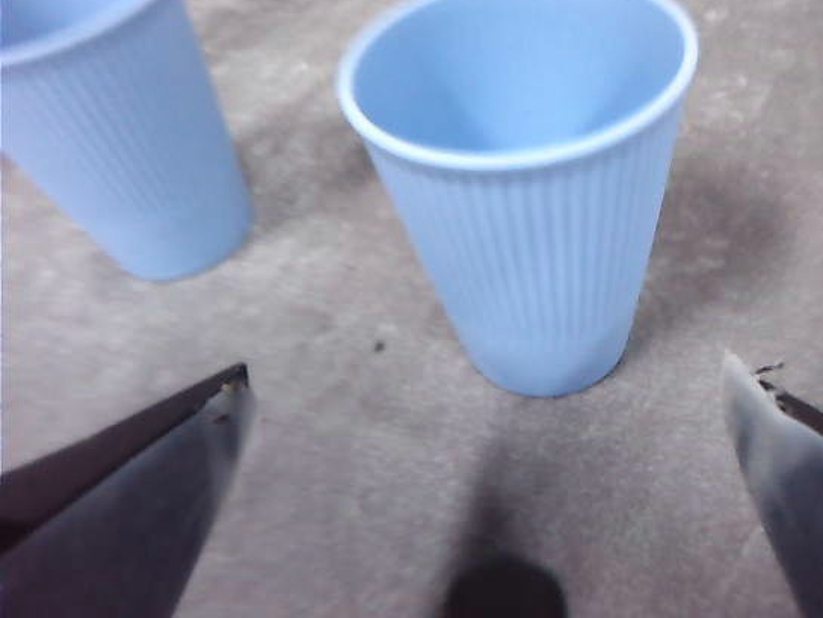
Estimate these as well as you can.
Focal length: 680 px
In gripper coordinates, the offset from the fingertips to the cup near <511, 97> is 0.5 centimeters to the right, 4.2 centimeters up and 9.4 centimeters forward.
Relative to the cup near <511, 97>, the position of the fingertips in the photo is lower.
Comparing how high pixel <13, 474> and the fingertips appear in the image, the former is lower.
